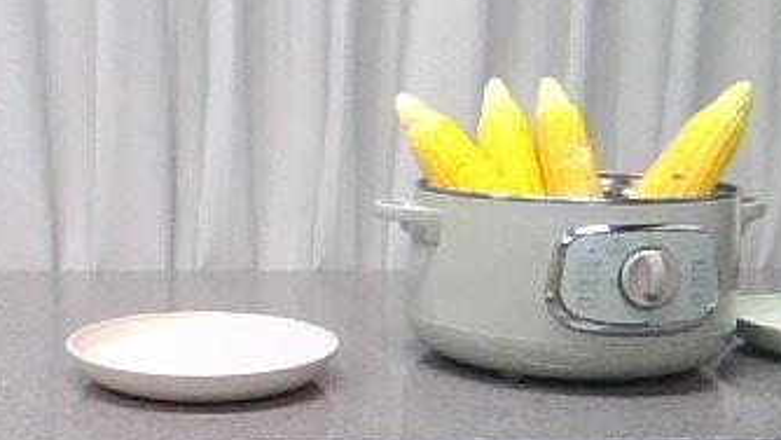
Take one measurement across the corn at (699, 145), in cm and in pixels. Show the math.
Actual size ≈ 4.3 cm
Edges: (680, 129), (725, 167)
Apparent size = √((725 − 680)² + (167 − 129)²) = 59 px
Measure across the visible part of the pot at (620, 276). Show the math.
Actual size ≈ 22.9 cm
Edges: (408, 276), (737, 276)
Apparent size = 737 − 408 = 329 px
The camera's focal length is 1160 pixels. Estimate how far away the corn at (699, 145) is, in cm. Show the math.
Distance from the camera = focal length × actual size / apparent size = 1160 × 4.3 / 59 = 84.5 cm
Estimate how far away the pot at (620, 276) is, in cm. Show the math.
Distance from the camera = focal length × actual size / apparent size = 1160 × 22.9 / 329 = 80.7 cm
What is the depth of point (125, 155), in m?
1.25
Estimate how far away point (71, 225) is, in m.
1.28
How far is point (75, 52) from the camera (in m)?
1.23
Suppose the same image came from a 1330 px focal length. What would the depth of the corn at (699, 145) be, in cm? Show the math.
Distance from the camera = focal length × actual size / apparent size = 1330 × 4.3 / 59 = 96.9 cm
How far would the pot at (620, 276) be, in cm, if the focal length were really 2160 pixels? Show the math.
Distance from the camera = focal length × actual size / apparent size = 2160 × 22.9 / 329 = 150.3 cm
